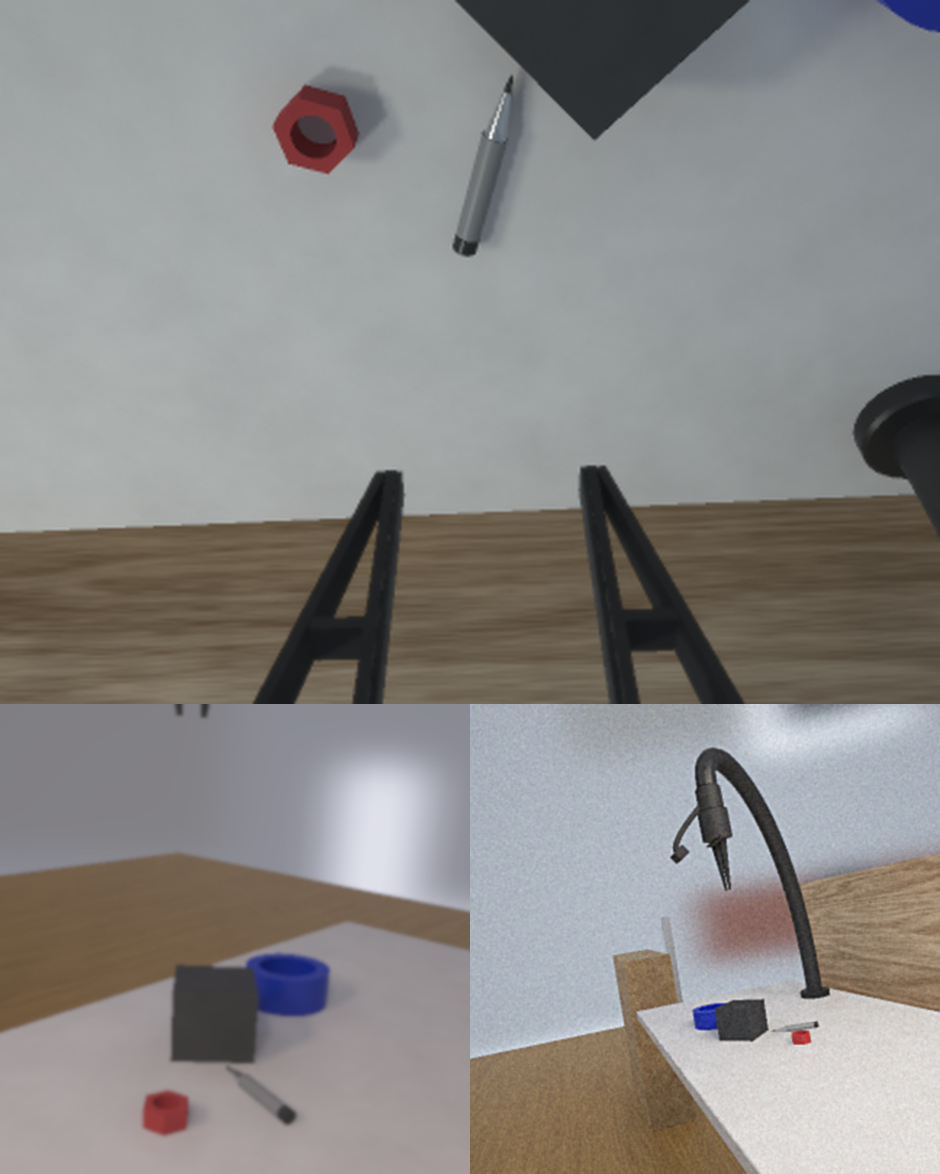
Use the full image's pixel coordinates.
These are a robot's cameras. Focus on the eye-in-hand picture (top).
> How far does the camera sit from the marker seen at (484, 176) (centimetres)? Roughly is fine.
I'd say 45 centimetres.
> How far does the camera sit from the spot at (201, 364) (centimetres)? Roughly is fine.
I'd say 56 centimetres.
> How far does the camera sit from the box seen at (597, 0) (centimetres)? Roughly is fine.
I'd say 33 centimetres.
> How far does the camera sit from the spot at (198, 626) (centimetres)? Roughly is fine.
I'd say 70 centimetres.
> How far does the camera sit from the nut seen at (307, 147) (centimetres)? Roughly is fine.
I'd say 45 centimetres.
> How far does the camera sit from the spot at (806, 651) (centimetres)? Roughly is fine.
I'd say 63 centimetres.
